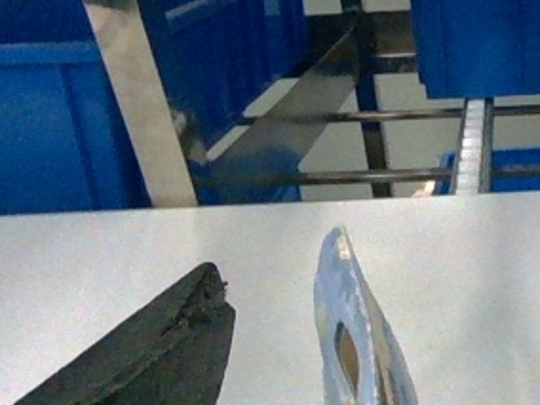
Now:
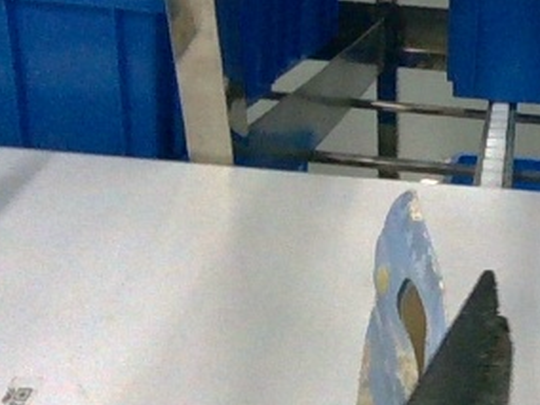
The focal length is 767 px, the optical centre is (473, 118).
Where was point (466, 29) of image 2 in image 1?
[430, 30]
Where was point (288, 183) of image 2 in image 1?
[253, 217]
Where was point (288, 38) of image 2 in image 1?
[255, 62]
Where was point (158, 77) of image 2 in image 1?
[114, 124]
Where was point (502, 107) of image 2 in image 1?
[478, 104]
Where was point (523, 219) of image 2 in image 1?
[494, 224]
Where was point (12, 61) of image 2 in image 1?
out of view
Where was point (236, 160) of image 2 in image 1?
[200, 199]
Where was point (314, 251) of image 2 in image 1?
[283, 285]
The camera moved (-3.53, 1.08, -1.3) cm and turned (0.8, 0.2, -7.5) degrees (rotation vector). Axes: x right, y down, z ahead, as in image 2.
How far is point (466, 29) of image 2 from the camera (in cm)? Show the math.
Same point in image 1: (430, 30)
Lens distortion: small
With the camera's turn undone = (430, 30) rotated by (-0.8, -0.2, 7.5) degrees = (439, 36)
Disparity in x = 439 − 466 = -27 px
Pixels from centre = 439 − 473 = -34 px
Depth = (focal length × move right − pixels from centre × move ahead) / disparity = (767 × (-3.53) − (-34) × (-1.3)) / (-27) = (-2707.51 − 44.2) / (-27) = -2751.71 / (-27) = 101.9 cm
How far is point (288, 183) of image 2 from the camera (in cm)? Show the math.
Same point in image 1: (253, 217)
Lens distortion: small
With the camera's turn undone = (253, 217) rotated by (-0.8, -0.2, 7.5) degrees = (238, 198)
Disparity in x = 238 − 288 = -50 px
Pixels from centre = 238 − 473 = -235 px
Depth = (focal length × move right − pixels from centre × move ahead) / disparity = (767 × (-3.53) − (-235) × (-1.3)) / (-50) = (-2707.51 − 305.5) / (-50) = -3013.01 / (-50) = 60.3 cm
